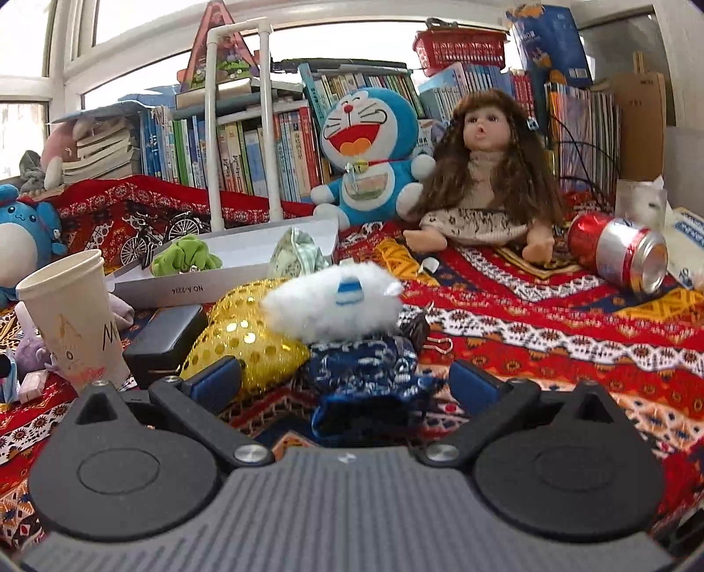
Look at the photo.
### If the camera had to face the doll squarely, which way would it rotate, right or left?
Right.

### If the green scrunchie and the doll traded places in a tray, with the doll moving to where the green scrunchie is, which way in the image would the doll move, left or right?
Left.

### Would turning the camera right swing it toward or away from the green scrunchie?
Away from.

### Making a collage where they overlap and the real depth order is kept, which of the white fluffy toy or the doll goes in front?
The white fluffy toy.

